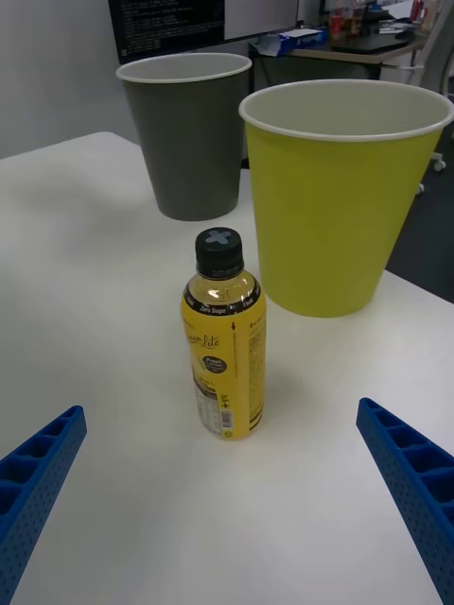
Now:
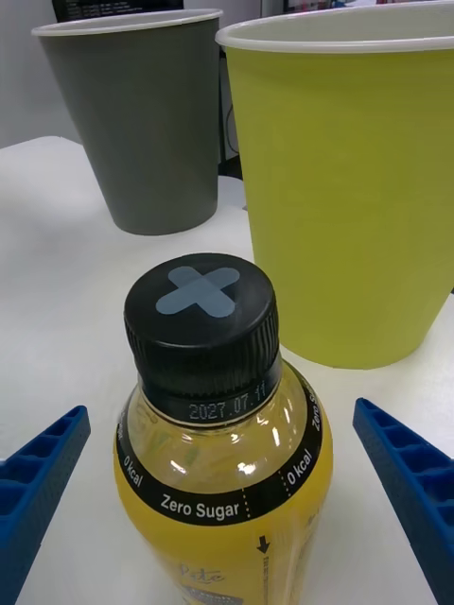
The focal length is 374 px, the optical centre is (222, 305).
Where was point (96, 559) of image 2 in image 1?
[151, 401]
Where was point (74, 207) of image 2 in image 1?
[128, 196]
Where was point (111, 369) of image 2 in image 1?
[158, 307]
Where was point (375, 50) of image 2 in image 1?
[312, 136]
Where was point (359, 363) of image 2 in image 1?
[321, 312]
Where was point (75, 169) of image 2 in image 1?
[127, 165]
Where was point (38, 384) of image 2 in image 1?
[111, 314]
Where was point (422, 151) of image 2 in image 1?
[341, 183]
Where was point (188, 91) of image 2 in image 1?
[221, 120]
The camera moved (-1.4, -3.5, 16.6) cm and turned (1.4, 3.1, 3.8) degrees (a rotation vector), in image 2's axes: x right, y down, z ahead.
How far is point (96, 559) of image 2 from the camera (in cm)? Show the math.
Same point in image 1: (151, 401)
Lens distortion: small
With the camera's turn undone = (151, 401) rotated by (-1.4, -3.1, -3.8) degrees = (136, 417)
Parallax in y = 417 − 559 = -142 px
Pixels from centre = 417 − 305 = 112 px
Depth = (focal length × move down − pixels from centre × move ahead) ÷ parallax = (374 × (-3.5) − 112 × 16.6) ÷ (-142) = (-1309 − 1859.2) ÷ (-142) = -3168.2 ÷ (-142) = 22.3 cm
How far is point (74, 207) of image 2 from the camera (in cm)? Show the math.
Same point in image 1: (128, 196)
Lens distortion: small
With the camera's turn undone = (128, 196) rotated by (-1.4, -3.1, -3.8) degrees = (100, 211)
Parallax in x = 100 − 74 = 26 px
Pixels from centre = 100 − 222 = -122 px
Depth = (focal length × move right − pixels from centre × move ahead) ÷ parallax = (374 × (-1.4) − (-122) × 16.6) ÷ 26 = (-523.6 − (-2025.2)) ÷ 26 = 1501.6 ÷ 26 = 57.8 cm
